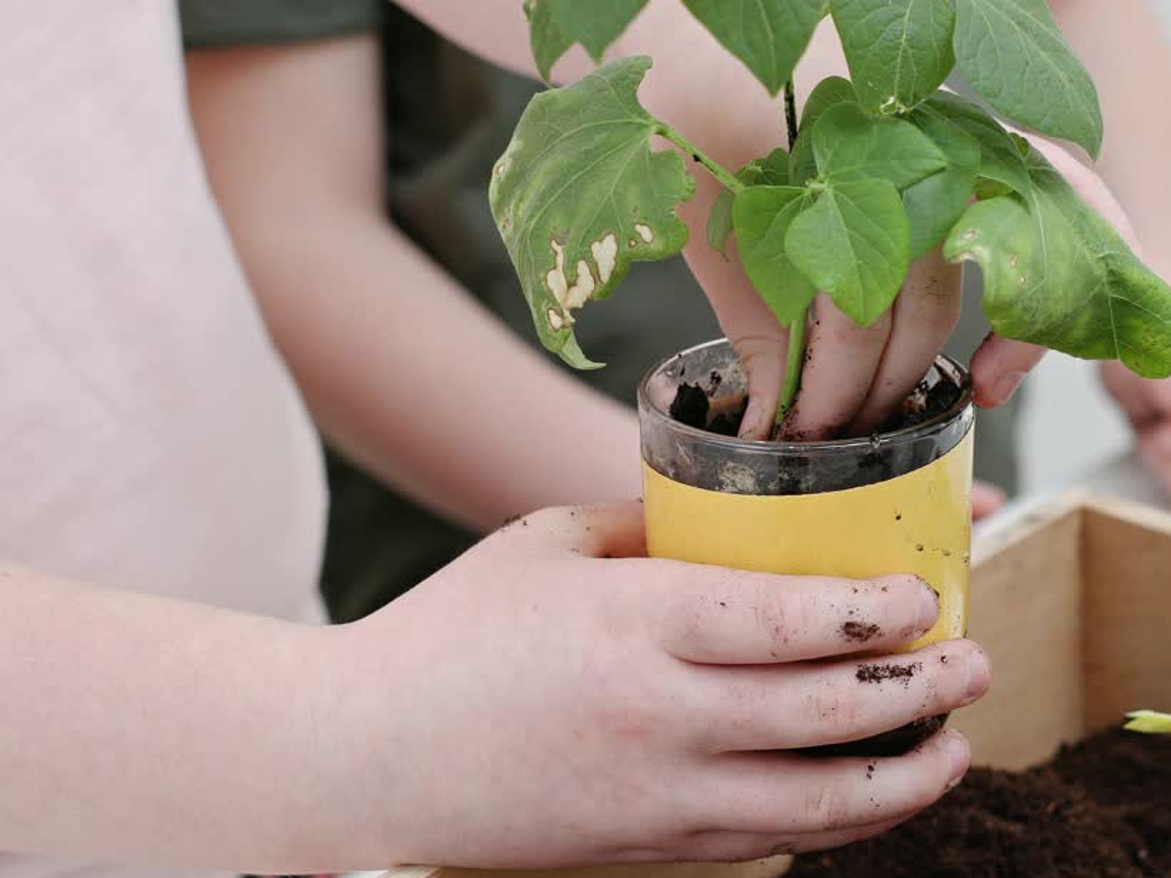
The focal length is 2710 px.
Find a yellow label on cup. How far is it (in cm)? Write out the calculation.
Position in the image: (833, 531)
Edges: (646, 516), (967, 538)
Span in pixels = √((967 - 646)² + (538 - 516)²) = 322 px
Physical span ≈ 6.3 cm
Distance from the camera = focal length · physical span / span in pixels = 2710 · 6.3 / 322 = 53.0 cm
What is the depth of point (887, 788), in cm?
53.7
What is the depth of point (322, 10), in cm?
84.6
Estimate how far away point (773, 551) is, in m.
0.53
